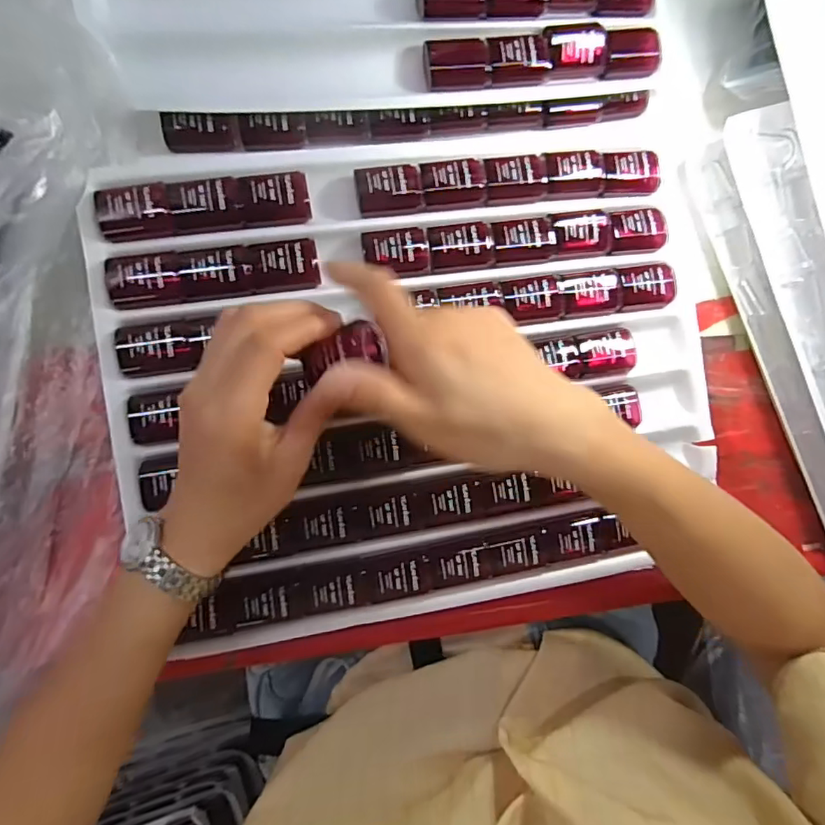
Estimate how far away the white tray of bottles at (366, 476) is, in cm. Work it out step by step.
Edge pixels: (113, 449), (698, 333)
Actual span ≈ 39.6 cm
Span in the image = √((698 − 113)² + (449 − 333)²) = 596 px
Focal length ≈ 530 px
Depth = focal length × actual span ÷ span in the image = 530 × 39.6 ÷ 596 = 35.2 cm
